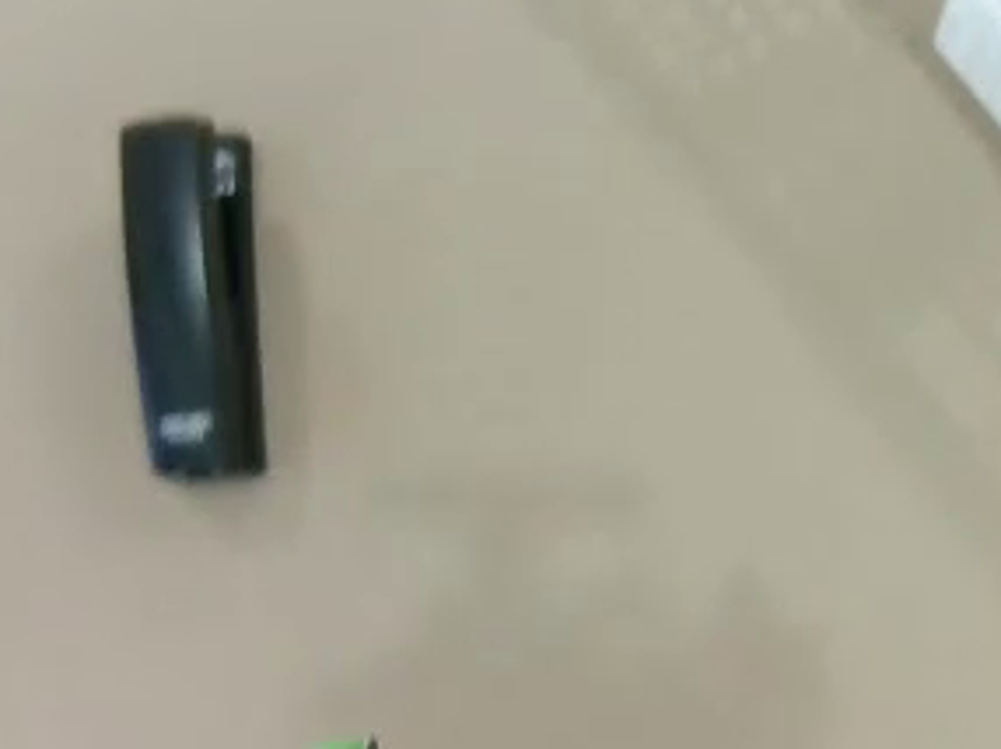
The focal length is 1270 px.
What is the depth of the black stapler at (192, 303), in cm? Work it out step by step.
True span ≈ 11.2 cm
Edges: (183, 119), (201, 479)
Span in pixels = √((201 - 183)² + (479 - 119)²) = 360 px
Distance = focal length × true span / span in pixels = 1270 × 11.2 / 360 = 39.5 cm
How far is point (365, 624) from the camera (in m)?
0.408
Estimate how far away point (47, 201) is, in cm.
42.1
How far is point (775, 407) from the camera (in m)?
0.422
